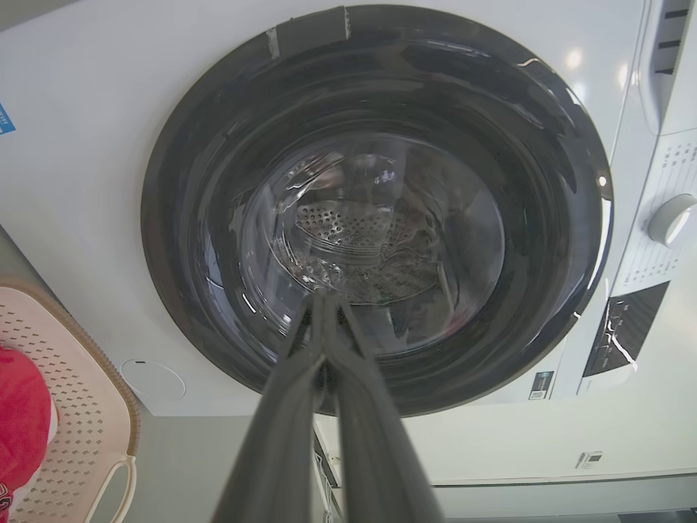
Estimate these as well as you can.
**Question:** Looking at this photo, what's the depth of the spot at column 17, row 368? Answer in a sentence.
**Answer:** From the lens, the spot at column 17, row 368 is about 33.1 cm away.

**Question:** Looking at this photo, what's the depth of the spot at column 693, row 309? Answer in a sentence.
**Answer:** From the lens, the spot at column 693, row 309 is about 51.7 cm away.

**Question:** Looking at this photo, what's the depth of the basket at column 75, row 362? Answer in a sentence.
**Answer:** From the lens, the basket at column 75, row 362 is about 36.2 cm away.

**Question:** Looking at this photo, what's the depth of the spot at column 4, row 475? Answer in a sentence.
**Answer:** From the lens, the spot at column 4, row 475 is about 30.4 cm away.

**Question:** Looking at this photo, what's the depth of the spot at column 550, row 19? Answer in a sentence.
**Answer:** From the lens, the spot at column 550, row 19 is about 27.5 cm away.

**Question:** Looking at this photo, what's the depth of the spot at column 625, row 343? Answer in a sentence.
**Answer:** From the lens, the spot at column 625, row 343 is about 49.6 cm away.

